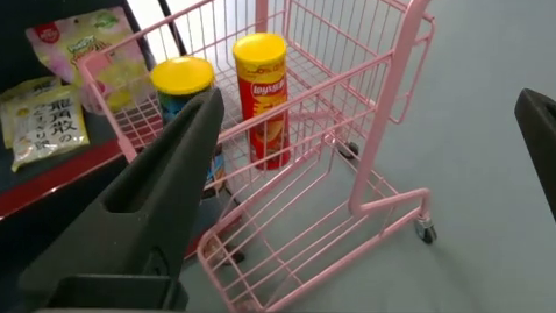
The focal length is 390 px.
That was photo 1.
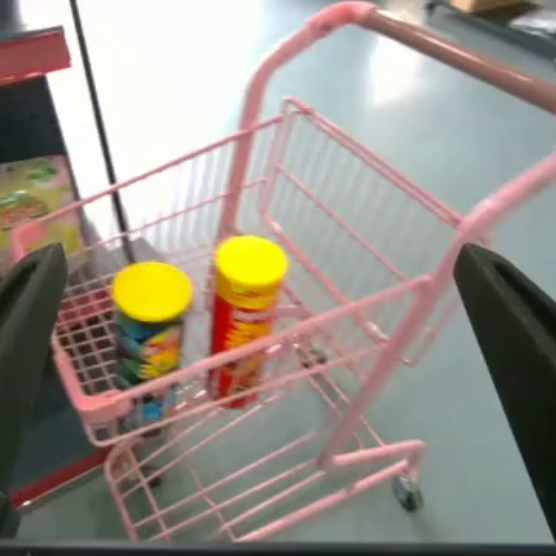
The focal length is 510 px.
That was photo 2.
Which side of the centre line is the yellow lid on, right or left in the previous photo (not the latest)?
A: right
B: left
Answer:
B
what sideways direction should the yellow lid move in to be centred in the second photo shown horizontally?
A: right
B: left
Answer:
A
